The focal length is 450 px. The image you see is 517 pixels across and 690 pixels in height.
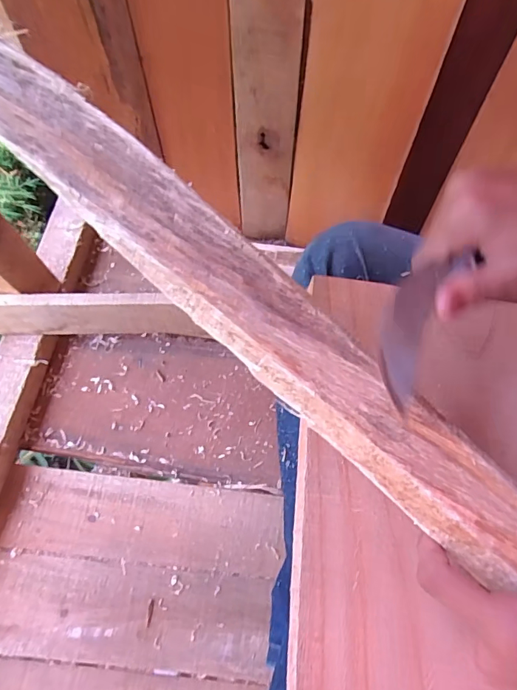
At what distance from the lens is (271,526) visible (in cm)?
48.5

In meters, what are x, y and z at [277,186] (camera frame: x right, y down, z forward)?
(0.026, -0.185, 0.537)

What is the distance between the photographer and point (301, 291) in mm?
242

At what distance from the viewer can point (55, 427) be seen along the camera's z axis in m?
0.539

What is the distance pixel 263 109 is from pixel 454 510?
0.398 metres

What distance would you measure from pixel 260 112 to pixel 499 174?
27.6 centimetres

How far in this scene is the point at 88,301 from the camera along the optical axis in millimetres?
494

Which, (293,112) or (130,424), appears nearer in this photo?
(293,112)

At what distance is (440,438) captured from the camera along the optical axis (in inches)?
8.96

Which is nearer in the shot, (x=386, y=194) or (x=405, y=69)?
(x=405, y=69)

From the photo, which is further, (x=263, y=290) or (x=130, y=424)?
(x=130, y=424)

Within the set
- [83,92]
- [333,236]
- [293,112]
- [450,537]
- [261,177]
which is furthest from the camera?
[261,177]

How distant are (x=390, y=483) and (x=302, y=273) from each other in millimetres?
215

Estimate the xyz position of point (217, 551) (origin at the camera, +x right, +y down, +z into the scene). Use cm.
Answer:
(-4.1, 22.3, 47.9)

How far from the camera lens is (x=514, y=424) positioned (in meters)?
0.315

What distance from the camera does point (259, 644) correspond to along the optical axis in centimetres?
44.1

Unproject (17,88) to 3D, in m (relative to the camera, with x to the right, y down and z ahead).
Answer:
(-0.134, -0.144, 0.272)

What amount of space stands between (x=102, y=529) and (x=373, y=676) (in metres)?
0.342

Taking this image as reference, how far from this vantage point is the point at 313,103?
459 millimetres

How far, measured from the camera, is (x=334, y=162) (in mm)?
526

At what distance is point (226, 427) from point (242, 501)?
88 mm

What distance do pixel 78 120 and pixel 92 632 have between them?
1.486 ft

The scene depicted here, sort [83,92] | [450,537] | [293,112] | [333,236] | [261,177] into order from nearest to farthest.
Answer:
[450,537]
[83,92]
[333,236]
[293,112]
[261,177]
